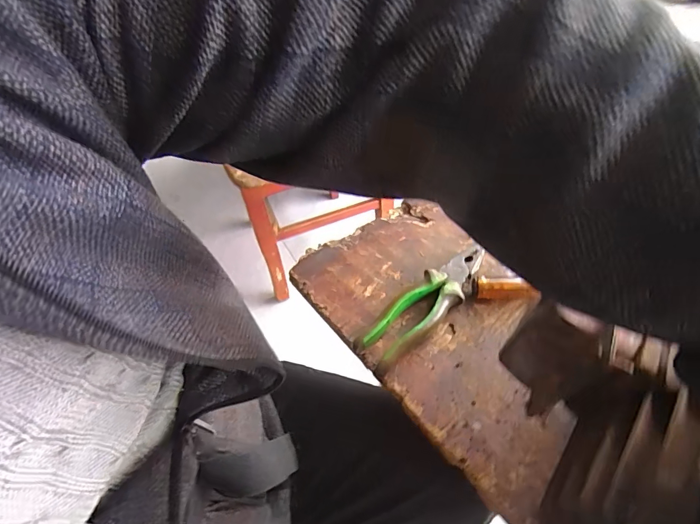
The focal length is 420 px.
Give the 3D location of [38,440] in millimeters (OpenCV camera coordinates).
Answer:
(-134, 77, 185)

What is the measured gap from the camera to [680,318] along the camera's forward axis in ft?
0.490

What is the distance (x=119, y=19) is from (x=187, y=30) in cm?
2.6

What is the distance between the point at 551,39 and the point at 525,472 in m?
0.325

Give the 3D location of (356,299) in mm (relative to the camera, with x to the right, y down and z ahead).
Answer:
(7, 42, 480)

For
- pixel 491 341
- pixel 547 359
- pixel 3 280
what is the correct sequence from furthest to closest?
pixel 491 341 → pixel 547 359 → pixel 3 280

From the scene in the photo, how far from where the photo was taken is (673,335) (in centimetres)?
15.6

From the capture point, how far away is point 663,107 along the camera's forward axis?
0.141m

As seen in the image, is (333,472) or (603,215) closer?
(603,215)

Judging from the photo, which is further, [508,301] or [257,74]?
[508,301]

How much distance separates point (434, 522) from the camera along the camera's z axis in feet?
1.456

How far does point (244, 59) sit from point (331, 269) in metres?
0.350

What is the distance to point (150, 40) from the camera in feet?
0.567

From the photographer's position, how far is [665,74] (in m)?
0.141

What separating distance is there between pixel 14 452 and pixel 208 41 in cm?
18.2

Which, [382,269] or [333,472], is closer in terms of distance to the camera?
[333,472]

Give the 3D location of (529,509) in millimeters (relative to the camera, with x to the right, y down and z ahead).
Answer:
(137, 189, 327)

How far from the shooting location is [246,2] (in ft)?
0.534

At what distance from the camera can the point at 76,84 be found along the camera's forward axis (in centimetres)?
16.2

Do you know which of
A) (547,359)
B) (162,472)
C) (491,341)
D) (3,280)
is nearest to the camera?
(3,280)

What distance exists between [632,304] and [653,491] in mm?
93

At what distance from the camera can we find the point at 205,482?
298 mm

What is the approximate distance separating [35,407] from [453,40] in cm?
22.4
